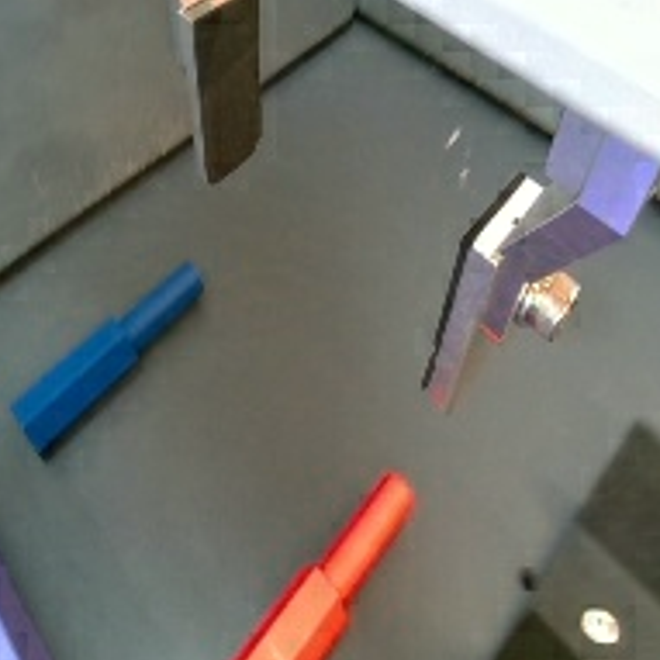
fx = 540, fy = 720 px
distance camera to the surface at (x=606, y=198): 4 inches
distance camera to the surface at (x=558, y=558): 9 inches
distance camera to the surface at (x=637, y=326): 11 inches
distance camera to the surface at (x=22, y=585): 8 inches
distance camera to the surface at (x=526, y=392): 10 inches
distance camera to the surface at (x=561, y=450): 10 inches
